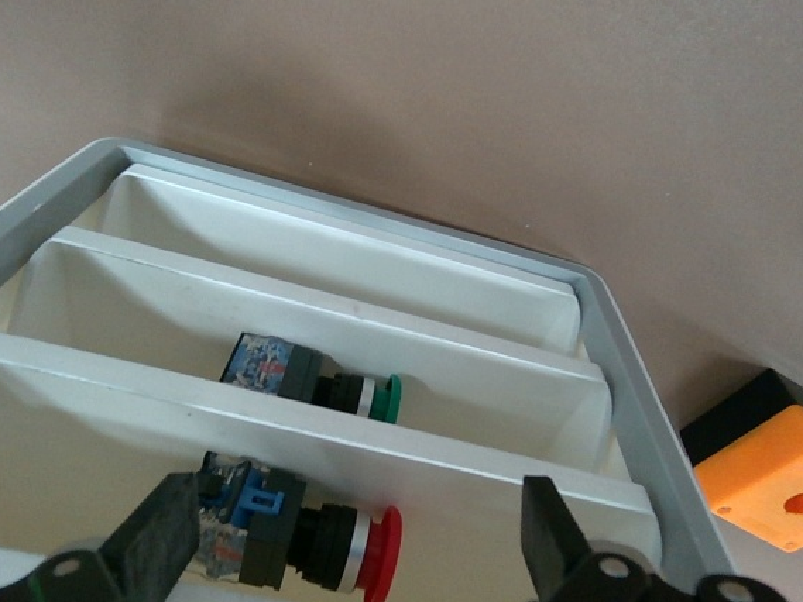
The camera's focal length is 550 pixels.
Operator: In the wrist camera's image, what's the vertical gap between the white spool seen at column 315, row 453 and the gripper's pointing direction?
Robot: Not in view.
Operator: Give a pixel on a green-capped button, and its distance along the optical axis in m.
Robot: column 321, row 378, 0.25 m
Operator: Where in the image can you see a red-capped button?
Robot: column 308, row 536
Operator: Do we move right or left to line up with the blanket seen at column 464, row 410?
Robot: Not in view.
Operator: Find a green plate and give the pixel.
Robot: Not in view.
